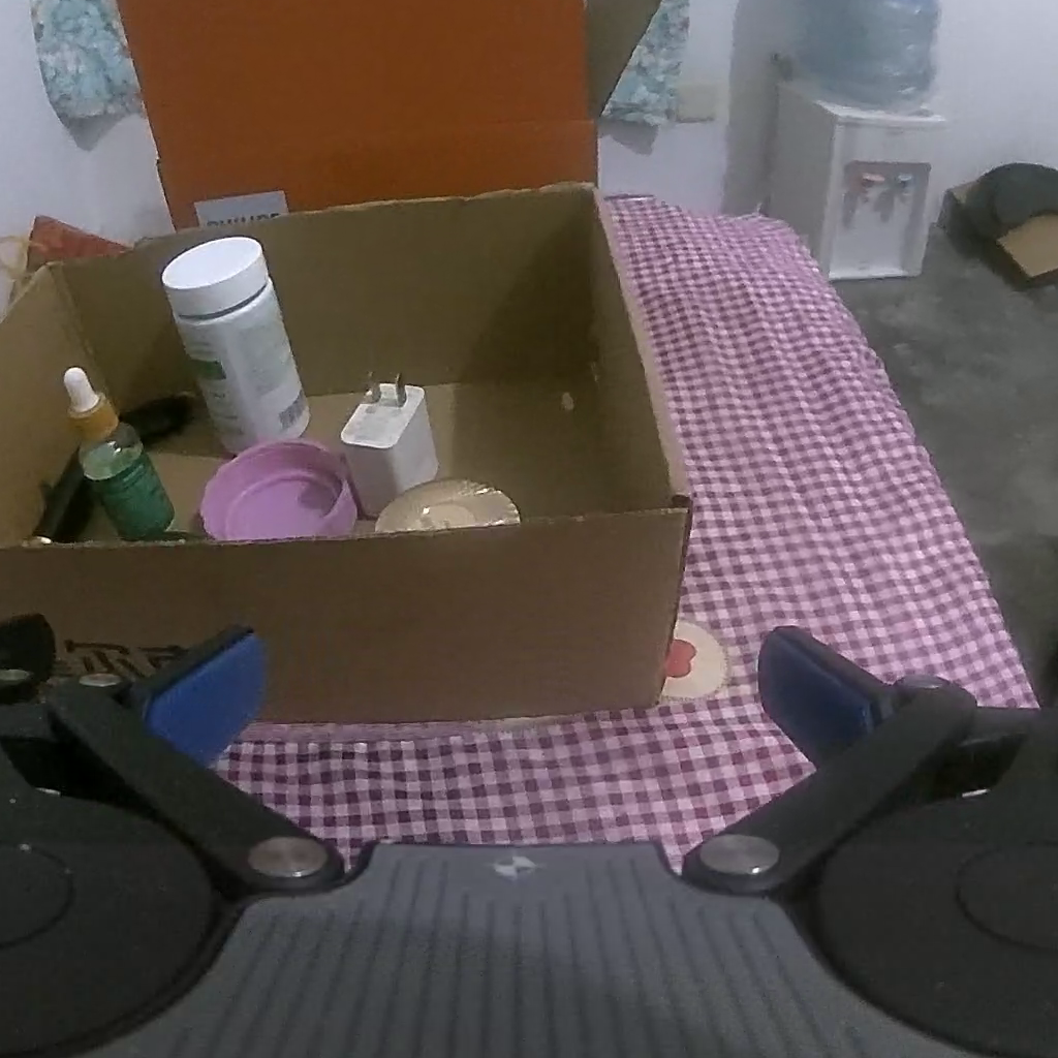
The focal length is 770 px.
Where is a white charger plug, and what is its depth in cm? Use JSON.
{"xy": [390, 440], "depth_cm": 30.3}
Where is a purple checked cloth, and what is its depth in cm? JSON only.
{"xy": [780, 416], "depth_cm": 36.8}
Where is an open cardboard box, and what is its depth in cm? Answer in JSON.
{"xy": [315, 602], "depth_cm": 21.3}
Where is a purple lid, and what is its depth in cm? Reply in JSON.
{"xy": [279, 504], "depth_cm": 32.5}
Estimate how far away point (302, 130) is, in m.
0.563
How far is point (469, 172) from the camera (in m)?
0.598
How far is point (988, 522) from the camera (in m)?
1.028
